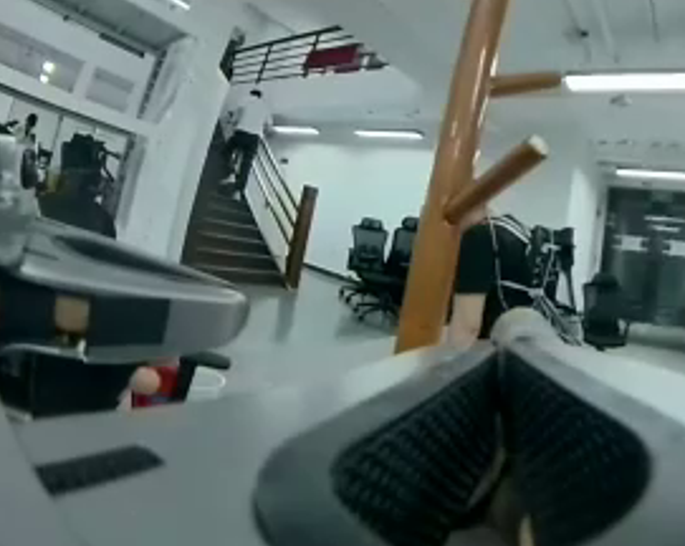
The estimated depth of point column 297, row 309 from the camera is 4.32 meters.
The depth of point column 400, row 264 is 4.34 meters.
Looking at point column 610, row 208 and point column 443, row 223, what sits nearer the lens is point column 443, row 223.
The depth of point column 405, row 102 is 4.18 meters.
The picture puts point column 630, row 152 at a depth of 3.49 meters.
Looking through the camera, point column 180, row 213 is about 3.76 meters away.
